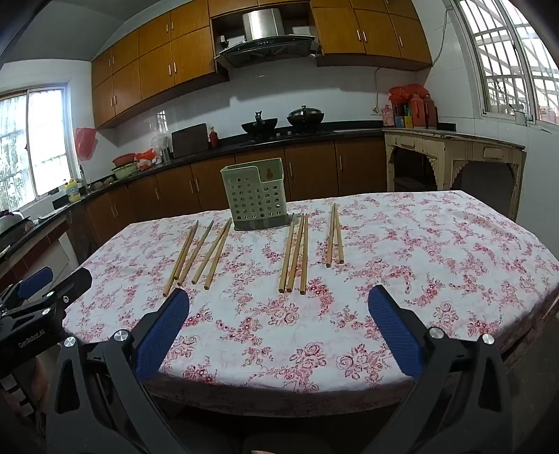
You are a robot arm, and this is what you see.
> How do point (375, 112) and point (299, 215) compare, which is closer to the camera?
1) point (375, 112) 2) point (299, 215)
2
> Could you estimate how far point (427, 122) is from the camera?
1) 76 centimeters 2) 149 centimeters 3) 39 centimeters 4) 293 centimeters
2
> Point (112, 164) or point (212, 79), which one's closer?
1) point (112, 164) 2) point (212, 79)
2
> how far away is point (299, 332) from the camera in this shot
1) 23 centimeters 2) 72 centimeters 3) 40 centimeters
1
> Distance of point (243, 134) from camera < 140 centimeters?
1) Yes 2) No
2
